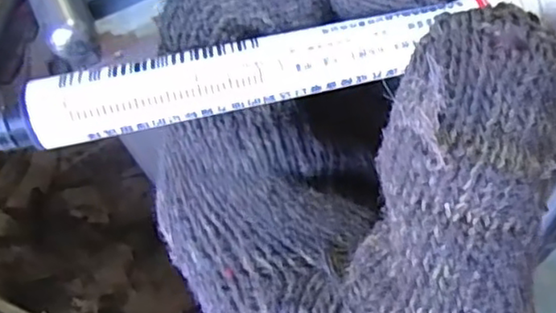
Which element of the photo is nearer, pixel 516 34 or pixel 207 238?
pixel 516 34

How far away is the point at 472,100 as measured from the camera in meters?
0.102

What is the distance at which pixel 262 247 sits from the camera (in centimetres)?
12.0

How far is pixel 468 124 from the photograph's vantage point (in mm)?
102

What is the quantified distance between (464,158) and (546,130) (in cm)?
1.6

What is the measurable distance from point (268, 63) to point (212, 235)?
0.112ft

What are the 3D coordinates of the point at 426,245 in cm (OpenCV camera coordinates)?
(2.5, 1.5, 10.5)

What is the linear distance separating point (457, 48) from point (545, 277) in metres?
0.362

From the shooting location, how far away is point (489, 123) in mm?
101

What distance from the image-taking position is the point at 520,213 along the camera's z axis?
0.102 m

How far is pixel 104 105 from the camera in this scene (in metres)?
0.110

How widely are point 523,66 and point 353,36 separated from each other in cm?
2.8

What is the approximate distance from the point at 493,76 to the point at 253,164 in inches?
1.77

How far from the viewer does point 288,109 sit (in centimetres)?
12.2

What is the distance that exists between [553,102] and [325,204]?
4.5cm

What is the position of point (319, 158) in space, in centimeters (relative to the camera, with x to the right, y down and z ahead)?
(0.8, 0.0, 12.5)

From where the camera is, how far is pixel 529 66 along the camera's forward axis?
0.332 feet

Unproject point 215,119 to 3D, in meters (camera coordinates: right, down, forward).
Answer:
(-0.011, -0.007, 0.117)

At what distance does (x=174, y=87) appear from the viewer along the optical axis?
11.1cm
